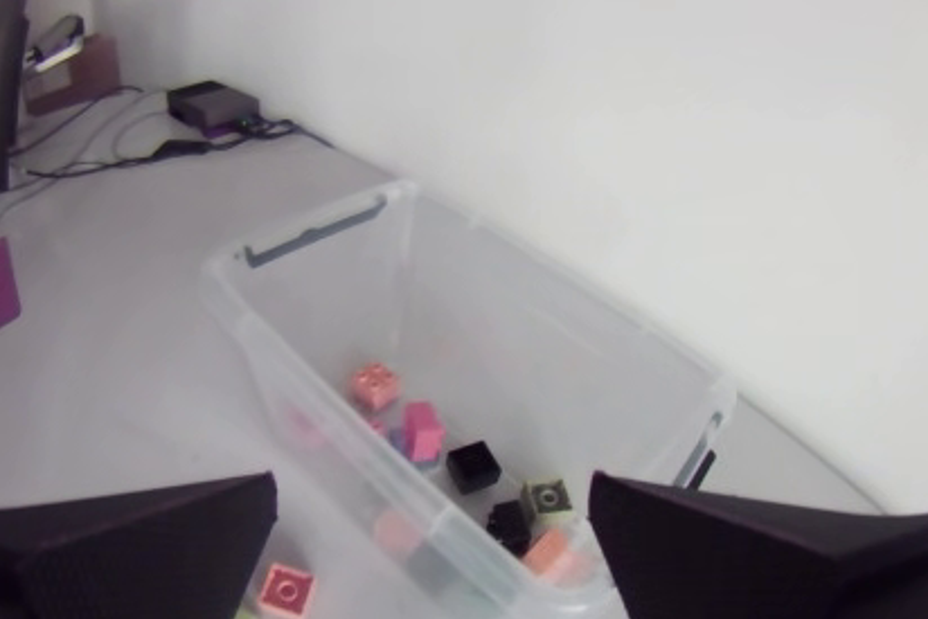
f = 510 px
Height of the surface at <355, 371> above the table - 0.9 in
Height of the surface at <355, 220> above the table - 6.3 in
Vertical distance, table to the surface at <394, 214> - 6.2 in
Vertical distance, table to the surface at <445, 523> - 6.8 in
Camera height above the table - 13.9 in
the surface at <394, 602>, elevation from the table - 0.0 in
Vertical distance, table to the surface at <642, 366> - 6.0 in
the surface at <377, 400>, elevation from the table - 0.7 in
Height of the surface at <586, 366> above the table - 5.0 in
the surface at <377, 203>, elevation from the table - 6.6 in
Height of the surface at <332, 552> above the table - 0.0 in
